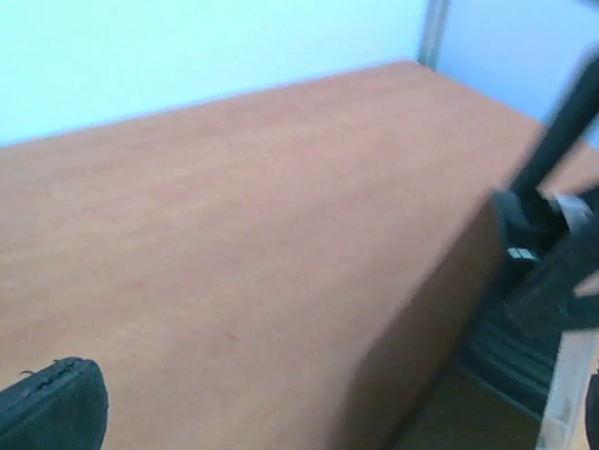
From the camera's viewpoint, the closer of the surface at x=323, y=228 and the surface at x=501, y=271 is the surface at x=501, y=271.
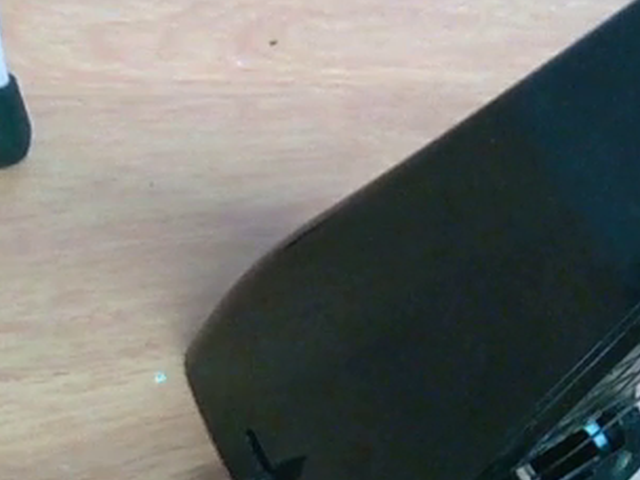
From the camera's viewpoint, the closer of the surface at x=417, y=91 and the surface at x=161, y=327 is the surface at x=161, y=327.
